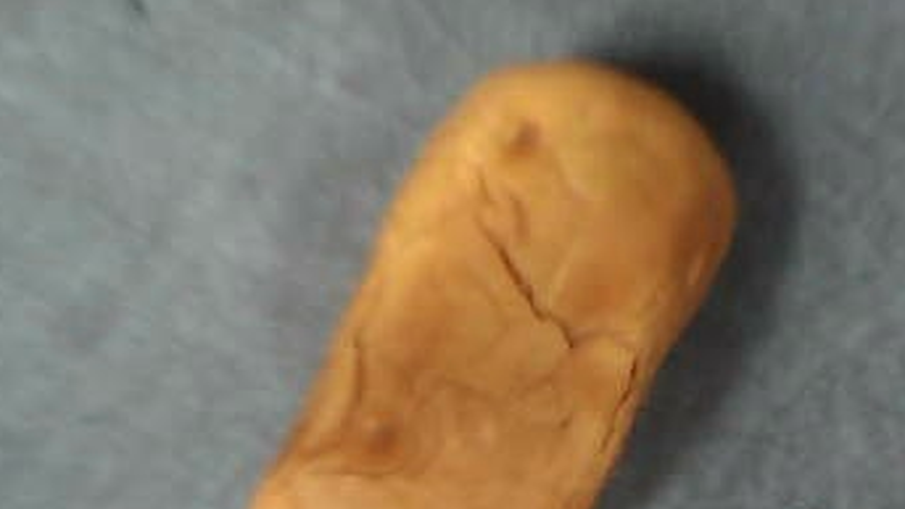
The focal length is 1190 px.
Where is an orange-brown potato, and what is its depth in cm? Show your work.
Pixel: (550, 246)
Endpoints: (360, 288), (628, 425)
Span in pixels = √((628 - 360)² + (425 - 288)²) = 301 px
True span ≈ 4.2 cm
Distance = focal length · true span / span in pixels = 1190 · 4.2 / 301 = 16.6 cm
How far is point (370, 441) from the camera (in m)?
0.167
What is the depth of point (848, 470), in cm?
19.0
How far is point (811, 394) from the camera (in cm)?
19.2
